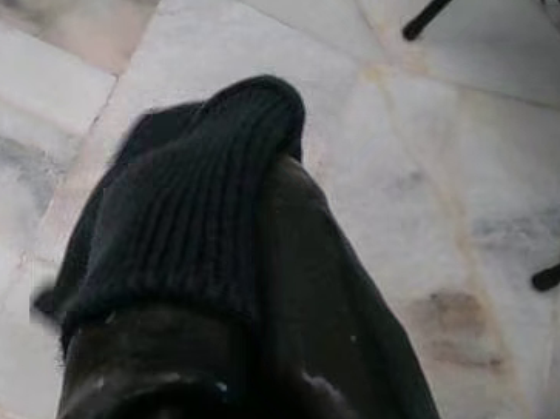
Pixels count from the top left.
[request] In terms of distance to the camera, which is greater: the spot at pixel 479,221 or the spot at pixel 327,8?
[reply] The spot at pixel 327,8.
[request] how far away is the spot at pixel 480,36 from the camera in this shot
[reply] 937 millimeters.
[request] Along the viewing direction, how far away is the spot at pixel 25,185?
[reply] 762 millimeters.
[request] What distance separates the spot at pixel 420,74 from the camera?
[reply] 898 millimeters.
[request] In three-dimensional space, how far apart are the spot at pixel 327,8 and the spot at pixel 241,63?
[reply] 161 millimeters.
